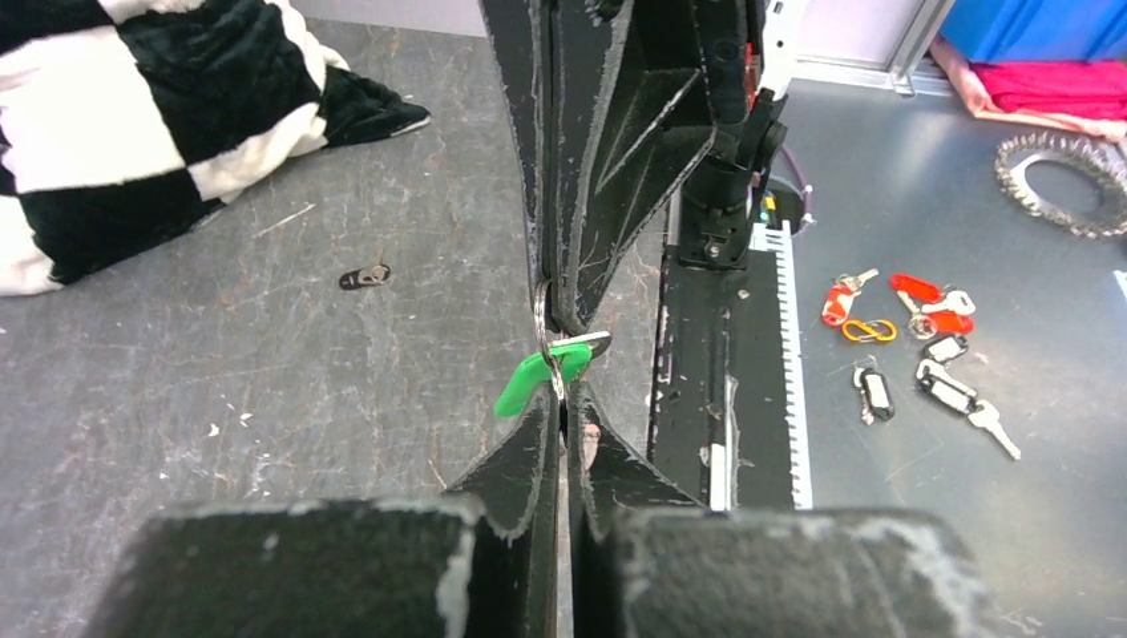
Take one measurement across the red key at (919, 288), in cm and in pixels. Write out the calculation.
True size ~ 5.0 cm
Edge pixels: (891, 277), (941, 298)
Size in pixels = sqrt((941 - 891)**2 + (298 - 277)**2) = 54 px
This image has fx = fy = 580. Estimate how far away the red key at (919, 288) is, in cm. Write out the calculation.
Depth = focal length * true size / size in pixels = 580 * 5.0 / 54 = 53.7 cm
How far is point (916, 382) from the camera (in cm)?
51.1
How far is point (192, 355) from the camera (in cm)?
49.9
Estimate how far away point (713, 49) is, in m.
0.15
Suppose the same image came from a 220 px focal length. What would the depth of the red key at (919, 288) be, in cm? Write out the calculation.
Depth = focal length * true size / size in pixels = 220 * 5.0 / 54 = 20.4 cm
